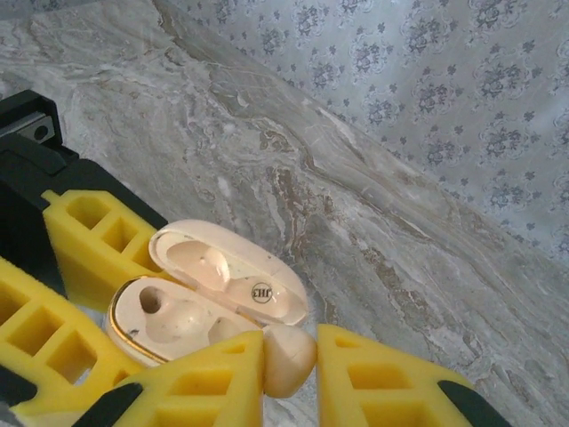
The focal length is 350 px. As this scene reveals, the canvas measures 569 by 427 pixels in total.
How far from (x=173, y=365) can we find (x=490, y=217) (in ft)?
1.90

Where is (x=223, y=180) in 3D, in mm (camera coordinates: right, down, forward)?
(-79, -43, 441)

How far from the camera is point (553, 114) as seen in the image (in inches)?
17.04

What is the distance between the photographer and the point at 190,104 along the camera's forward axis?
51.1cm

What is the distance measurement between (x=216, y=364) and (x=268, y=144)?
451mm

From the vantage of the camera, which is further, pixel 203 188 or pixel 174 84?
pixel 174 84

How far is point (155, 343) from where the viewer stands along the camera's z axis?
3.63 inches

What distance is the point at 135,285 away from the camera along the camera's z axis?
0.325ft

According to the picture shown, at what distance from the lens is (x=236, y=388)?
0.205ft

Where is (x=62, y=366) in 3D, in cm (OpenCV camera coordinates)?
(-5.9, 4.1, 9.2)

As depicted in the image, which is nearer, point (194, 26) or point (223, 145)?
point (223, 145)

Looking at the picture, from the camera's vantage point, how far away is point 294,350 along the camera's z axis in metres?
0.09

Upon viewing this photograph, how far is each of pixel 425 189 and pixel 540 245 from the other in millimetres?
199

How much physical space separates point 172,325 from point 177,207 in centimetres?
31.6

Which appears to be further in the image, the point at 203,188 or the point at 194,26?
the point at 194,26

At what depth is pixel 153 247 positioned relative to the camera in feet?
0.34

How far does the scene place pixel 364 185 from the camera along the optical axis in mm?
504

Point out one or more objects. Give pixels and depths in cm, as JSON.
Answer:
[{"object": "open case", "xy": [173, 316], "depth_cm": 10.1}]
